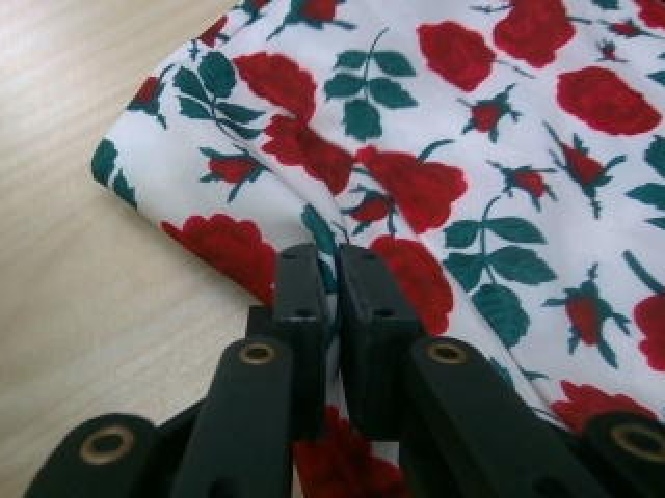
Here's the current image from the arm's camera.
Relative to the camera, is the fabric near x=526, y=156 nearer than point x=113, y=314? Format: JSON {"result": false}
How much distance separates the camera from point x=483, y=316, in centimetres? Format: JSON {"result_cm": 10.6}
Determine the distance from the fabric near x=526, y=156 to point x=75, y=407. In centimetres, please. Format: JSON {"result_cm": 14.6}
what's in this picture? A black two-finger gripper is over a white cloth printed with red roses and green leaves, lying on a light wood-look surface.
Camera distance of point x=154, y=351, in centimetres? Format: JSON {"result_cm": 11.4}
